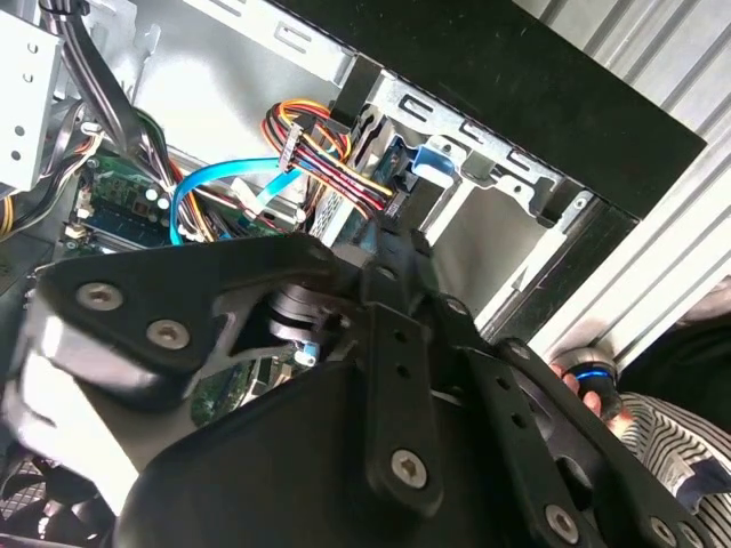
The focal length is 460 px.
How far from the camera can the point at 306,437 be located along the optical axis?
69mm

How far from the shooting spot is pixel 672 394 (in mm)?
717

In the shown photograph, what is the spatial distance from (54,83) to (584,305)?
0.434 metres

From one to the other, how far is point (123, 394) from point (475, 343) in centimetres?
7.9

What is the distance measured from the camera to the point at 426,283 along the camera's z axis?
0.133m

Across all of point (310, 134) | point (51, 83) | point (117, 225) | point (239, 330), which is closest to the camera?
point (239, 330)

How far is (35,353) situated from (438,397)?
0.070 meters

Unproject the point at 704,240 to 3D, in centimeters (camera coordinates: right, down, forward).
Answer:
(30.4, -2.8, 40.0)

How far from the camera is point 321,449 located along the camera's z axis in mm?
68

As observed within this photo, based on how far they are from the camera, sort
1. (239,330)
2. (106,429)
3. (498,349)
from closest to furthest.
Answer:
1. (106,429)
2. (239,330)
3. (498,349)

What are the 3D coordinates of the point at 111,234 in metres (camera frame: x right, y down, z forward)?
(-0.171, -0.025, 0.305)

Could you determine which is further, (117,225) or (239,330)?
(117,225)

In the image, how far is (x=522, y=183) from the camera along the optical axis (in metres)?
0.186

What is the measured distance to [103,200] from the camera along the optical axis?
0.325 metres

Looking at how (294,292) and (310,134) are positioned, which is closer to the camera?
(294,292)

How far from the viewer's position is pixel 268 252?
0.102 metres

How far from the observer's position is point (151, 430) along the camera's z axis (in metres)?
0.066

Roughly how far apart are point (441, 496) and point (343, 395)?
2.5 centimetres

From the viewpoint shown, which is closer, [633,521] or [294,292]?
[633,521]

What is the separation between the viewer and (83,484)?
0.349 m

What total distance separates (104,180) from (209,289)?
0.290 metres

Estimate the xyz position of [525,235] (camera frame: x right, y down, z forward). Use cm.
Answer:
(8.5, -1.9, 23.8)

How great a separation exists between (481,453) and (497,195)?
226mm
